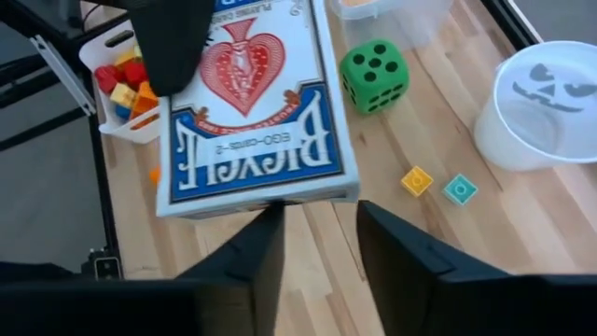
Considering only width, is the teal block at (461, 189) too wide to pass between fingers opened to 2 cm?
1: No
2: Yes
Answer: 2
For a robot that picked up the small yellow block at (415, 181), which way would it carry it to reach the yellow plastic block at (123, 96), left or right in the frame?
1: left
2: right
Answer: 1
Must the red block at (108, 76) go left or right to be in the horizontal centre of the picture?
1: right
2: left
Answer: 1
right or left: where does the teal block at (461, 189) have to go to get to the red block at (108, 76)?
1: right
2: left
Answer: 2
From this view, does the small yellow block at (415, 181) appear narrower than 1 cm?
1: Yes
2: No
Answer: 2
